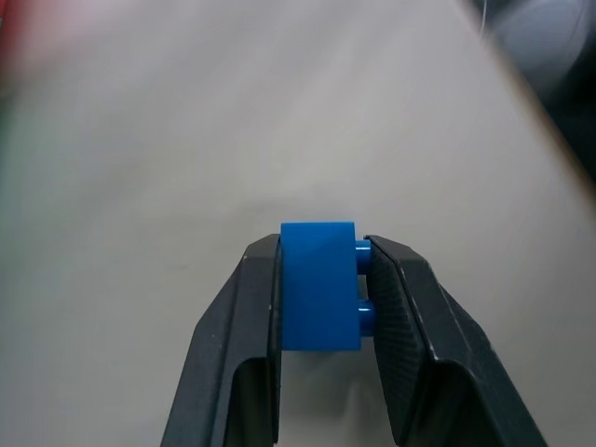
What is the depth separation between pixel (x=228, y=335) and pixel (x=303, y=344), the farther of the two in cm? 2.1
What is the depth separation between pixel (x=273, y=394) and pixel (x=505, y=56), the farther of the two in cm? 8.3
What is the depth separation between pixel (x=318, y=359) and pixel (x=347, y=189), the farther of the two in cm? 2.4
